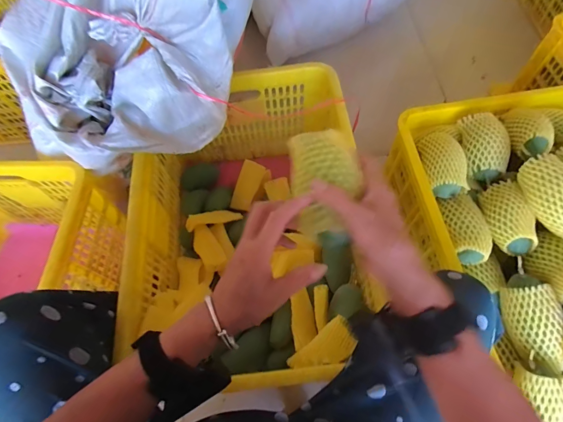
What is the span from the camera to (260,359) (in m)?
0.62

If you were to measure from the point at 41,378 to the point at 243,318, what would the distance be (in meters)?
0.24

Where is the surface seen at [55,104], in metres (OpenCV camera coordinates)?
(-0.383, -0.180, 0.561)

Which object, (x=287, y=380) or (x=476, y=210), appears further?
(x=476, y=210)

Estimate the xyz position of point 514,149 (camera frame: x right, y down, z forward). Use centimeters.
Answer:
(40.8, -10.8, 59.4)

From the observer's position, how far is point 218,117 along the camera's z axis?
1.975ft

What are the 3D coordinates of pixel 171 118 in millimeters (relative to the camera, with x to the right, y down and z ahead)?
(-202, -169, 610)

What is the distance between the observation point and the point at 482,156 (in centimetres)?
59.1

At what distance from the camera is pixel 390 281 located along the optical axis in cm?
29.4

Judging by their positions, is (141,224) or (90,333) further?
(141,224)

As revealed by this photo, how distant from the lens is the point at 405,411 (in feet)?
1.22

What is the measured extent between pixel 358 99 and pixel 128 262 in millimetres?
1579

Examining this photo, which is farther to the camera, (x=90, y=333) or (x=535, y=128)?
(x=535, y=128)

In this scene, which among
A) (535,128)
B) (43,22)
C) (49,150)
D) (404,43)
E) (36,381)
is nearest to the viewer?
(36,381)

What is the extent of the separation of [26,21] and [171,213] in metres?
0.41

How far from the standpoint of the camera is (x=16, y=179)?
704 mm

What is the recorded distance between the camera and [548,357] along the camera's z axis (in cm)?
46.1

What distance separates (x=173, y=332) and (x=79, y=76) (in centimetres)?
48.5

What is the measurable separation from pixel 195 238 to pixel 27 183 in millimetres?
376

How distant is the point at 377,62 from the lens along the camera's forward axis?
166.0cm

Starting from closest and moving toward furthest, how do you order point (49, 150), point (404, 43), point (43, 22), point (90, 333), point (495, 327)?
point (495, 327) < point (90, 333) < point (43, 22) < point (49, 150) < point (404, 43)

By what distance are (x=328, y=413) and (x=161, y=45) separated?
0.60m

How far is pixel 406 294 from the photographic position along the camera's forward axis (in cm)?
29.1
